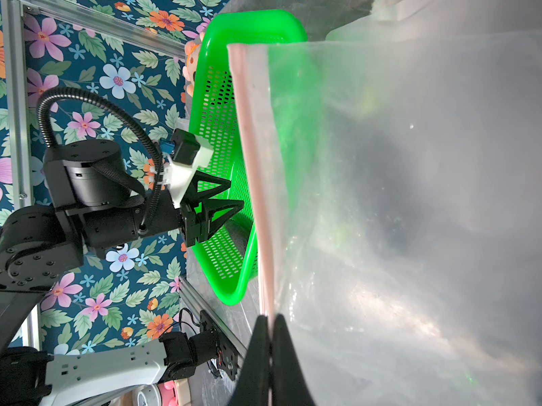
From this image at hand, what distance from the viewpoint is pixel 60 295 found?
2.101ft

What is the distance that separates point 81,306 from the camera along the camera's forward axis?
68.1 cm

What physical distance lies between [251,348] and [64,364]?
20.44 inches

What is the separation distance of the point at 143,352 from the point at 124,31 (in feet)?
2.541

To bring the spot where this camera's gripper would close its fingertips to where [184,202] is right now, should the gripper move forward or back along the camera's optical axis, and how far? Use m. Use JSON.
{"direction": "forward", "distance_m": 0.211}

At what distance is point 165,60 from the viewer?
28.49 inches

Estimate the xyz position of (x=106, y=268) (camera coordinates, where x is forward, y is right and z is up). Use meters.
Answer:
(0.703, -0.516, -0.192)

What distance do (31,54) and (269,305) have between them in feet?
2.732

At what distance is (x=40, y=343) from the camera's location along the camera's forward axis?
2.032 feet

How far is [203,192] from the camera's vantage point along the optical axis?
1.119ft

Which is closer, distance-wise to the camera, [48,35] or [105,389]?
[105,389]

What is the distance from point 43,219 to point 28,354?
0.942 ft

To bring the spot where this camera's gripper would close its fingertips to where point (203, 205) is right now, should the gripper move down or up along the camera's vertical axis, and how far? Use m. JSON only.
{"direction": "up", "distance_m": 0.046}

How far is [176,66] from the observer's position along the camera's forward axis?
0.748 m

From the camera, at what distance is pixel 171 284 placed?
2.816ft

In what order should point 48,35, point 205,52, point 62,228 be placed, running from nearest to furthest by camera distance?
point 62,228, point 205,52, point 48,35

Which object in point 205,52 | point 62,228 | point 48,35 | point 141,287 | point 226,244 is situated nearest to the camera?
point 62,228

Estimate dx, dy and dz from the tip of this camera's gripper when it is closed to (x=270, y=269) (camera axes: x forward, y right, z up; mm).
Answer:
(1, 2, 22)

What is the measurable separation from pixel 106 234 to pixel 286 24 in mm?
302

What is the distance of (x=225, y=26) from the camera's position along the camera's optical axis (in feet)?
1.089

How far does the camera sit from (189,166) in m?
0.273

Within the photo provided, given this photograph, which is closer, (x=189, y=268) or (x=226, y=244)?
(x=226, y=244)

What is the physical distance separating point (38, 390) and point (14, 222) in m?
0.285

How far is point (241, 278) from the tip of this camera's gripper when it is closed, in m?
0.244

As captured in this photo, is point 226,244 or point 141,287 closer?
point 226,244

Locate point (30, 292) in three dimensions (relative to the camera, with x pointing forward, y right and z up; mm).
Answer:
(240, -260, -90)

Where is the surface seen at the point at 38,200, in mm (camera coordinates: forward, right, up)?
(585, -615, 6)
